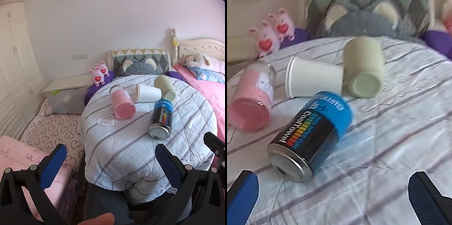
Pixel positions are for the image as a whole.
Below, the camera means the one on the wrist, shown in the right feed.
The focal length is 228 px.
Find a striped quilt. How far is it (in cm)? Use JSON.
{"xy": [410, 142], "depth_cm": 29.1}
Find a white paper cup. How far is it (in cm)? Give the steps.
Position in the image: (312, 81)
Endpoints: (285, 77), (343, 77)
Size in the image = 343 - 285 = 58 px
Real size ≈ 9.4 cm
Depth = focal length × real size / size in the image = 228 × 9.4 / 58 = 37.0 cm
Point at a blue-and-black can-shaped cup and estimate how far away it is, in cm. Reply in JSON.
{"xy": [312, 129], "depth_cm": 25.5}
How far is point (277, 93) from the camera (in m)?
0.421
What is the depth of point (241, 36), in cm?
158.2
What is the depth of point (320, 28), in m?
1.145
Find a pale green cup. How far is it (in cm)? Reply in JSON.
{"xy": [363, 70], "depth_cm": 35.1}
